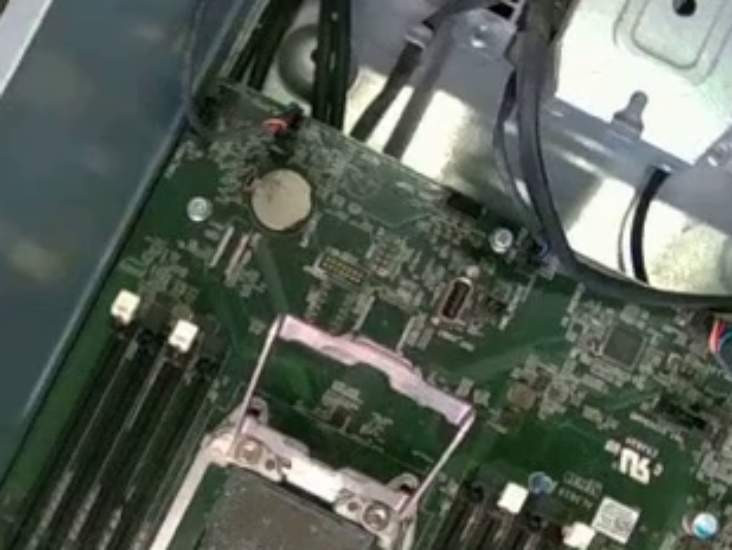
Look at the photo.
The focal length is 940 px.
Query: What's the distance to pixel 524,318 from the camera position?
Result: Roughly 315 mm.
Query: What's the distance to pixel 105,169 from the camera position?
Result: Roughly 266 mm.
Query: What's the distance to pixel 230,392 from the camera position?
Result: Roughly 305 mm.
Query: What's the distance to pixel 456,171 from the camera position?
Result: Roughly 335 mm.
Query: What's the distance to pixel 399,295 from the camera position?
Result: Roughly 314 mm.
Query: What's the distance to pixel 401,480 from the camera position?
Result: Roughly 304 mm.
